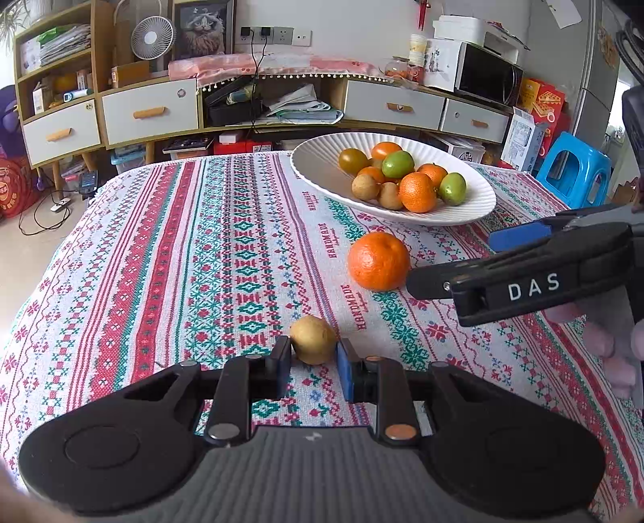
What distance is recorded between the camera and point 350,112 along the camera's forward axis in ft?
3.400

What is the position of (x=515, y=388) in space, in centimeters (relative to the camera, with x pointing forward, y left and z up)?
(14.9, -12.9, -7.2)

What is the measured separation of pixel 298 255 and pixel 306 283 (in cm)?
3.0

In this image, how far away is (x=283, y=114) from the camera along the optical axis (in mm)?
970

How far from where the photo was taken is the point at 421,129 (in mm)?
1150

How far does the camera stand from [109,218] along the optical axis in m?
0.259

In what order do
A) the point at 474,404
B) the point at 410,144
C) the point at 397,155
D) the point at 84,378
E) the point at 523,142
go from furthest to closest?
the point at 523,142
the point at 410,144
the point at 397,155
the point at 84,378
the point at 474,404

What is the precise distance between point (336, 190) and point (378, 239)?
92mm

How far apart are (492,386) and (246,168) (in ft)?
1.123

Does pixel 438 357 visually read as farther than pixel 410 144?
No

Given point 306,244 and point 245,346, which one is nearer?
point 245,346

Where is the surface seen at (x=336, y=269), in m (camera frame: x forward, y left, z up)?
(0.223, -0.018, 0.005)

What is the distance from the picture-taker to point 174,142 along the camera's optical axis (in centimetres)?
97.5

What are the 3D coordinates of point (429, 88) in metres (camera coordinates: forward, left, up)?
(1.152, -0.556, 0.894)

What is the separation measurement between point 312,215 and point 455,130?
1290 millimetres

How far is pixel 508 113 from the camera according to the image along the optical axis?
3.736ft

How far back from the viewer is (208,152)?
1036 millimetres

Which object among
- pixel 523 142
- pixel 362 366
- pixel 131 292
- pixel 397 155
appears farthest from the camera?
pixel 523 142

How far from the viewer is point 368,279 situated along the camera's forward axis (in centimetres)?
19.4

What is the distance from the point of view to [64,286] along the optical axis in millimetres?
186

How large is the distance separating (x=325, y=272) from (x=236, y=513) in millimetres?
189

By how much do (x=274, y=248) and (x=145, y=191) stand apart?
7.62 inches

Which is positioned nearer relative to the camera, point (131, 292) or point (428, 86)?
point (131, 292)
